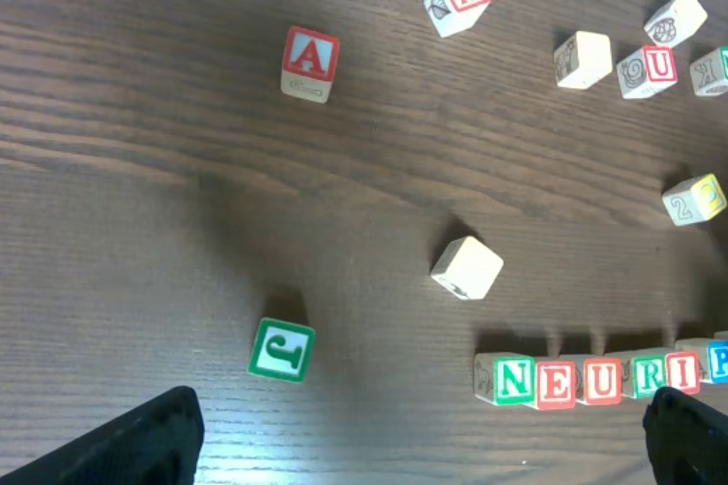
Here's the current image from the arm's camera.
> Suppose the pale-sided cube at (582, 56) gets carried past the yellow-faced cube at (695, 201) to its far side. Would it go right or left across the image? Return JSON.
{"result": "right"}
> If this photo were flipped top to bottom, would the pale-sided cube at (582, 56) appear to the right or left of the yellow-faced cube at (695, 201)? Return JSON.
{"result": "left"}
